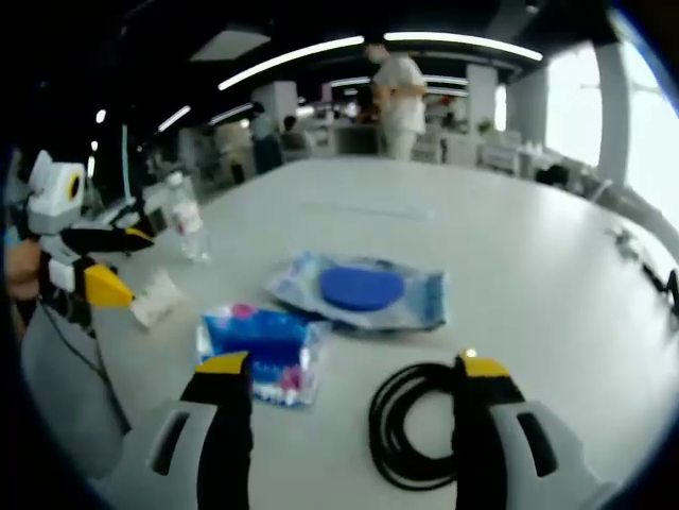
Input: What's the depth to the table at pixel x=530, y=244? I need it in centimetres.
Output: 34.4 cm.
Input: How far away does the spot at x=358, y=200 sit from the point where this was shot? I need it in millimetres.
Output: 553 mm.
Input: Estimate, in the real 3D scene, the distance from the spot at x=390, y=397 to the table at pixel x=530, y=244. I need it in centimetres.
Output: 39.8 cm.
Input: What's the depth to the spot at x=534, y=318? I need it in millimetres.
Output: 213 mm.
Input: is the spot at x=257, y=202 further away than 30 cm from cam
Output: Yes.
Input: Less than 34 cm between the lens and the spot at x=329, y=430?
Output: Yes.
